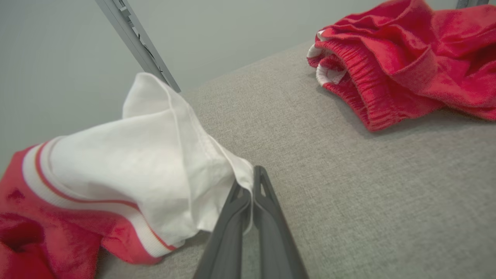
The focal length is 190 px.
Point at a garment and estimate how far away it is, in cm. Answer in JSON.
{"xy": [119, 187], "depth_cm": 9.0}
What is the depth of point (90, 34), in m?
0.48
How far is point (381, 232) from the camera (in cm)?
9.3
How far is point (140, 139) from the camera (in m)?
0.10
